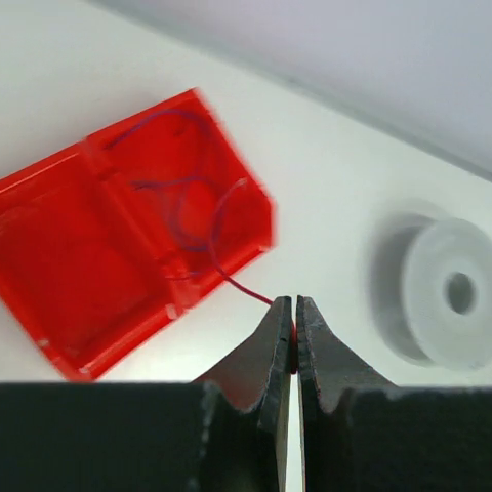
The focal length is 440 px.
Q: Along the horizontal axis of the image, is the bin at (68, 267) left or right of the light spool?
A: left
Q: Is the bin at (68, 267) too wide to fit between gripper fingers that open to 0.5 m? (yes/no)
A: no
